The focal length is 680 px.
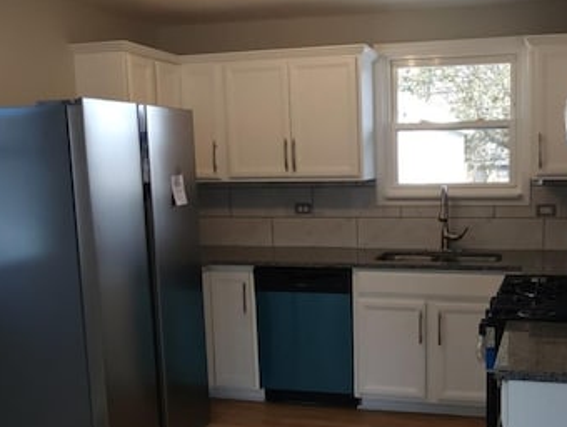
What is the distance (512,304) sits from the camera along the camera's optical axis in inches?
98.9

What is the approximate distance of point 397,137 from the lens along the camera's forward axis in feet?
14.0

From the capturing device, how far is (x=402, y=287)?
12.3 ft

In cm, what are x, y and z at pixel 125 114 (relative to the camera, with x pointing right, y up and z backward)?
(-68, 43, -309)

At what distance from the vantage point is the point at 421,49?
4081 millimetres

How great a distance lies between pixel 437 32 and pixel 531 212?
126 centimetres

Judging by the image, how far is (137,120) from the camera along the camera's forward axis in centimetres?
317

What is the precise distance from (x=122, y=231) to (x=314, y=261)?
1274 millimetres

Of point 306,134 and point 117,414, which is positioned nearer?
point 117,414

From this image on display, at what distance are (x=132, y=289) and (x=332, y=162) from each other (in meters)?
1.53

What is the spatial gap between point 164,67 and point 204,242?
1230 mm

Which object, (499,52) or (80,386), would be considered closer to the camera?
(80,386)

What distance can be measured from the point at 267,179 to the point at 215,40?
1.11 m

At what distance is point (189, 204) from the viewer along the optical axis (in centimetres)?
355

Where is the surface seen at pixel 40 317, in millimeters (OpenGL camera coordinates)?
(-1013, -445, -2985)

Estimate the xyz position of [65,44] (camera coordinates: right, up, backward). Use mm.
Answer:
(-1207, 946, -4060)

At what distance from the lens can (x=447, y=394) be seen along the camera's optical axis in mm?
3695

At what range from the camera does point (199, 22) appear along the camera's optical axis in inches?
186

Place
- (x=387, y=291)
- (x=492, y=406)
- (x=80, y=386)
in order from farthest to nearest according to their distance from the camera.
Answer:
(x=387, y=291)
(x=80, y=386)
(x=492, y=406)

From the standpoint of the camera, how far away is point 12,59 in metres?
3.67

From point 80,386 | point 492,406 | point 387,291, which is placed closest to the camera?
point 492,406

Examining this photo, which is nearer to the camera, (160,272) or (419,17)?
(160,272)

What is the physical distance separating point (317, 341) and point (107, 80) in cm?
191
